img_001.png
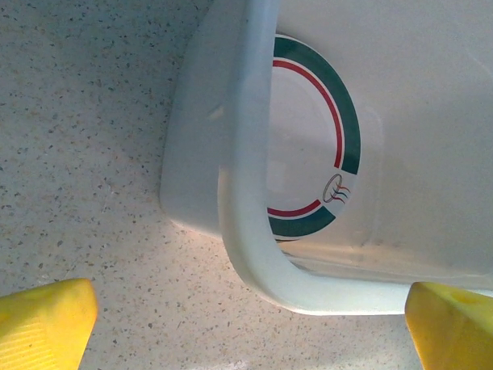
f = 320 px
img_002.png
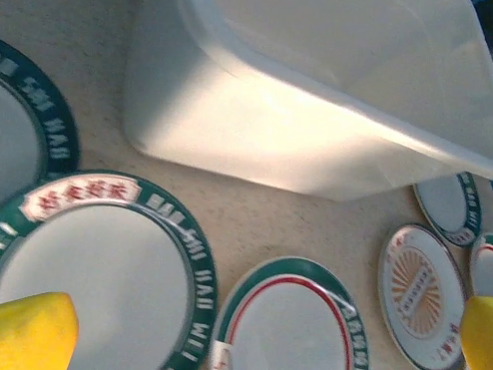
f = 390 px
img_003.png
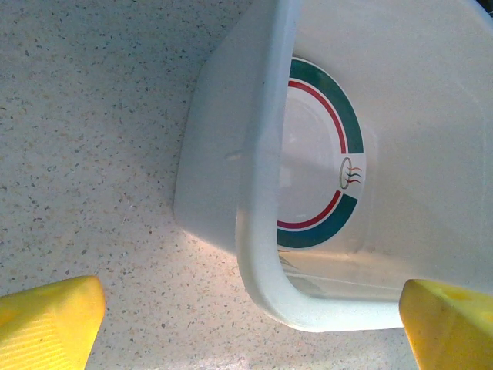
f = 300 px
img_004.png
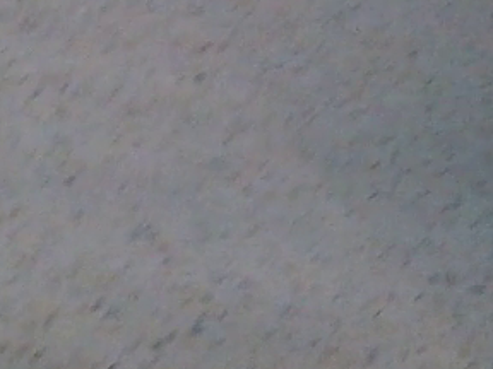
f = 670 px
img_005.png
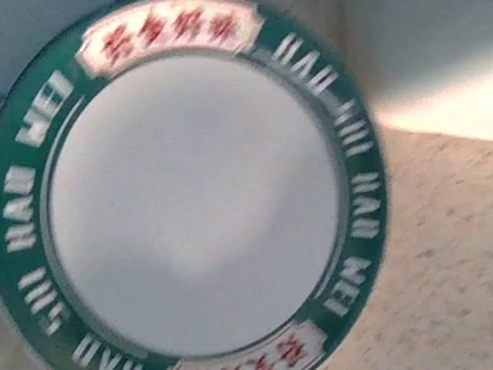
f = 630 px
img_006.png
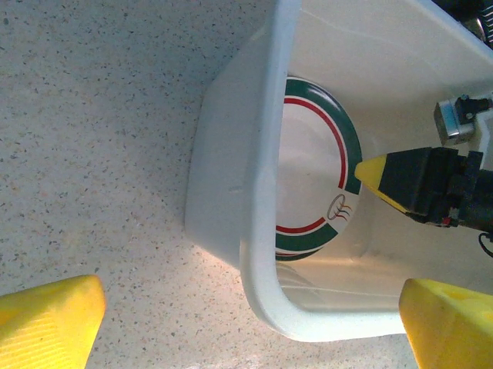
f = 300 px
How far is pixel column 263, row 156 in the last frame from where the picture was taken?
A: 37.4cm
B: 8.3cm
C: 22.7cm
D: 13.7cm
D

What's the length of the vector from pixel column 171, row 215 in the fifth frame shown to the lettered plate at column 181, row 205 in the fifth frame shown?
0.6cm

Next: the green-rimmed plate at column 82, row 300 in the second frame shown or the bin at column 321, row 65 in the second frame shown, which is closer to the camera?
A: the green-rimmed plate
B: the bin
A

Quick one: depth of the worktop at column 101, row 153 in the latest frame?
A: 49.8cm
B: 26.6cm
B

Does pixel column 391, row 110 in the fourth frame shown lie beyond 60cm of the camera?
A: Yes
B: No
B

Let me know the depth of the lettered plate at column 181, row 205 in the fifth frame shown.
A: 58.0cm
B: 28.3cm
B

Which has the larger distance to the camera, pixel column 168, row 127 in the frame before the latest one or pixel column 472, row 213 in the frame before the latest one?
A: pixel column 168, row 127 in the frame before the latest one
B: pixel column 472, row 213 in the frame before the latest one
B

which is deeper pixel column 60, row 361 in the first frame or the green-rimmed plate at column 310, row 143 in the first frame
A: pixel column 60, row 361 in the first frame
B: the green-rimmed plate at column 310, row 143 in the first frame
B

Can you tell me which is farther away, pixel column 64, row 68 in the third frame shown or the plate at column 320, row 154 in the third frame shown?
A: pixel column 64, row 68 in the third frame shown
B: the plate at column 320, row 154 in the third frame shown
B

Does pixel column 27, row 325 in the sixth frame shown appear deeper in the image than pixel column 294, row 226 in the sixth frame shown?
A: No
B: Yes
A

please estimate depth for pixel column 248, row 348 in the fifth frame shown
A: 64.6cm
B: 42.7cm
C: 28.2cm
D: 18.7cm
C

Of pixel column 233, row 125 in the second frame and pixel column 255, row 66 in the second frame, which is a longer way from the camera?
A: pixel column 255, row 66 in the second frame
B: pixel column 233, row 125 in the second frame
B

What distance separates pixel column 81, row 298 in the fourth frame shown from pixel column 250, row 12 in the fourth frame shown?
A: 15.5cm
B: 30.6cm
A

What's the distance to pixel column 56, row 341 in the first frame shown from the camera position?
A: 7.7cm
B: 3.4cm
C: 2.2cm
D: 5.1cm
A

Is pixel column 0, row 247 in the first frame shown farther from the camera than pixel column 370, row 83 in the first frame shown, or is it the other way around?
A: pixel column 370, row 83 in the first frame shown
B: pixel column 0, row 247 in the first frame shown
A

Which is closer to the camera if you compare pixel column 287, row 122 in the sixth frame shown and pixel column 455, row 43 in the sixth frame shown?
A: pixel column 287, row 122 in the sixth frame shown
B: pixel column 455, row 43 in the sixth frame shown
B

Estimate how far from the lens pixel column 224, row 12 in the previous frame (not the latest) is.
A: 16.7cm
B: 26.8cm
B

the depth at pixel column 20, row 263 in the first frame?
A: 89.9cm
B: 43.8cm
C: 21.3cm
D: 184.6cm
C

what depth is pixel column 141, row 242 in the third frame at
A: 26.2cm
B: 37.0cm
A

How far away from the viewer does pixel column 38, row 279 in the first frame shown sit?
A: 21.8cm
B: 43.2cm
A

